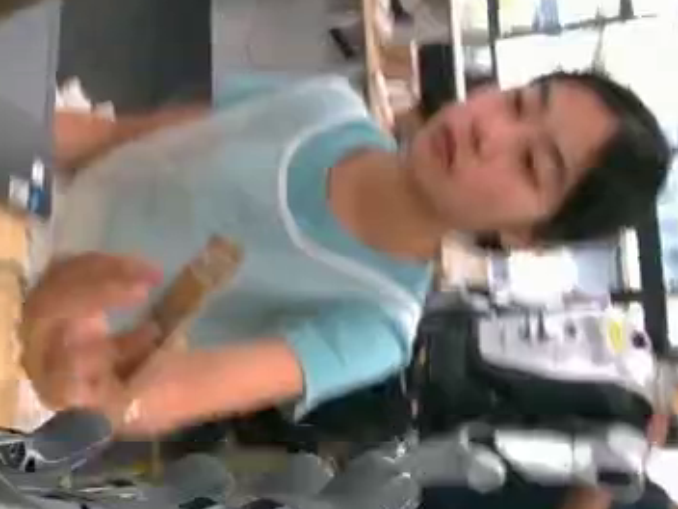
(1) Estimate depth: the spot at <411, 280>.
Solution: 89.2 centimeters
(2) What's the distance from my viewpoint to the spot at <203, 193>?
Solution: 90.0 centimeters
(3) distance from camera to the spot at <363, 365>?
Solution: 85.8 centimeters
